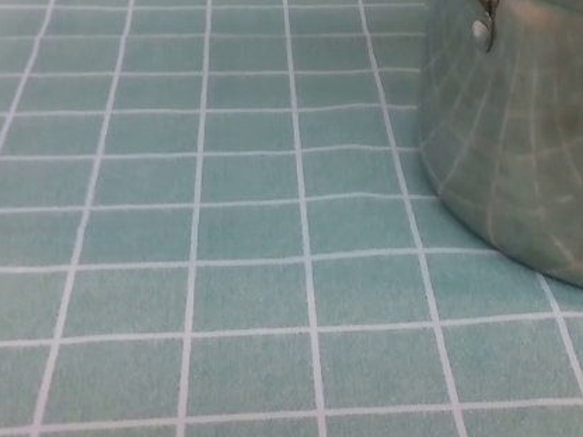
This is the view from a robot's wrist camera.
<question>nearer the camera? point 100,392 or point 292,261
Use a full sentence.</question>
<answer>Of the two, point 100,392 and point 292,261, the one nearest the camera is point 100,392.</answer>
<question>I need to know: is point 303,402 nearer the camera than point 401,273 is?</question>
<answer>Yes.</answer>
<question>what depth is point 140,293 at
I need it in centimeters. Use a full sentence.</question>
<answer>Relative to the camera, point 140,293 sits at a depth of 35.9 centimetres.</answer>
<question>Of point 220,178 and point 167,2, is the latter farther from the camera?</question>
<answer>Yes.</answer>
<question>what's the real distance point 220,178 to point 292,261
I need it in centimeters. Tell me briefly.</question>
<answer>Straight-line distance, point 220,178 to point 292,261: 7.1 centimetres.</answer>
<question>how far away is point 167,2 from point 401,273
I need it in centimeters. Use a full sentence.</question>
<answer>Measured in 3D, the distance from point 401,273 to point 167,2 is 29.6 centimetres.</answer>
